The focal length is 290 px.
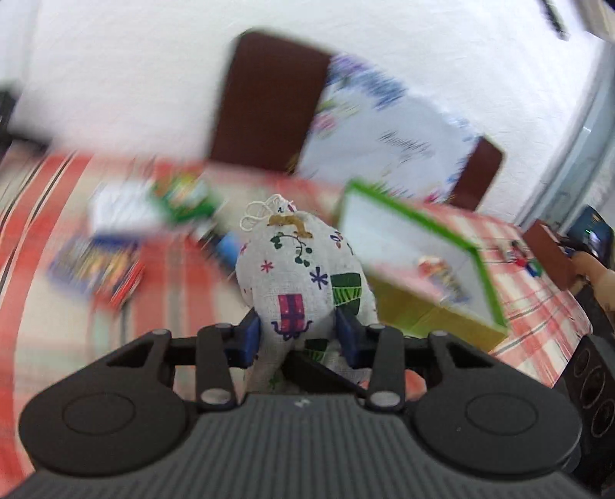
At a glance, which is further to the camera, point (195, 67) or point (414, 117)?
point (414, 117)

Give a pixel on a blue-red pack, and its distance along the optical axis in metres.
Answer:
[96, 269], 0.218 metres

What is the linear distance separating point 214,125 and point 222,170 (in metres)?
0.080

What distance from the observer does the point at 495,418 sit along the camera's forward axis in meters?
0.044

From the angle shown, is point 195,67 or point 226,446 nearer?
point 226,446

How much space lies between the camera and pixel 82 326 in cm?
18.9

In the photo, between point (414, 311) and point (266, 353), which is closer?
point (266, 353)

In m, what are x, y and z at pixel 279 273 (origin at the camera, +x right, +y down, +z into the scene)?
(-0.010, 0.012, 0.141)

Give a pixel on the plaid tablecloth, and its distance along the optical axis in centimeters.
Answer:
[173, 284], 26.3 centimeters

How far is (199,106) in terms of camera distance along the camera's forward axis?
0.409 metres

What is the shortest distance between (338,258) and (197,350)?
0.093 meters

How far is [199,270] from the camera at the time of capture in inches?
11.32

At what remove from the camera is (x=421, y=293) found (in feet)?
0.934

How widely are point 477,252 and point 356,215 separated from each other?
0.233 meters

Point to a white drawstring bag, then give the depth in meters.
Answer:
[304, 269], 0.143 meters

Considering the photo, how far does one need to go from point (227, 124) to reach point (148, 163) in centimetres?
14.4

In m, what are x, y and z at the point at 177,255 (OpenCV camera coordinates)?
(-0.131, 0.008, 0.290)

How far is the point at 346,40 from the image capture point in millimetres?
395

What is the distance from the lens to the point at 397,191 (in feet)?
2.137

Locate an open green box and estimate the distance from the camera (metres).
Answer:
(423, 246), 0.472 metres

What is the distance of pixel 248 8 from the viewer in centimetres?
31.6
